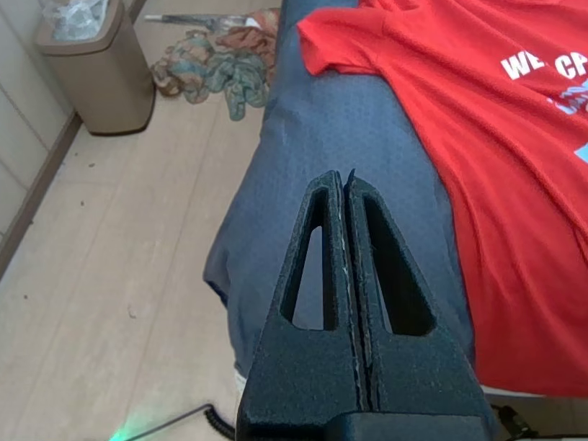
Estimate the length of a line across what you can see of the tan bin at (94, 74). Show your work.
True size ~ 22.0 cm
Edges: (64, 87), (142, 54)
Size in the image = sqrt((142 - 64)**2 + (87 - 54)**2) = 85 px
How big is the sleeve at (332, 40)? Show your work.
True size ~ 8.9 cm
Edges: (300, 41), (382, 40)
Size in the image = sqrt((382 - 300)**2 + (41 - 40)**2) = 82 px
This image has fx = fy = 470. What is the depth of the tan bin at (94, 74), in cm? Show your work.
Distance = focal length * true size / size in the image = 470 * 22.0 / 85 = 121.6 cm
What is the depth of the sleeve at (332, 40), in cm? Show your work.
Distance = focal length * true size / size in the image = 470 * 8.9 / 82 = 51.0 cm
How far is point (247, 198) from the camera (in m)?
0.468
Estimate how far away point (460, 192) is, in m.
0.406
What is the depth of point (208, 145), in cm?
131.2
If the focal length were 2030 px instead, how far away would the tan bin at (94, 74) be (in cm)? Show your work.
Distance = focal length * true size / size in the image = 2030 * 22.0 / 85 = 525.4 cm
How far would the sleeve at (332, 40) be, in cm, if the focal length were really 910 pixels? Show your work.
Distance = focal length * true size / size in the image = 910 * 8.9 / 82 = 98.8 cm
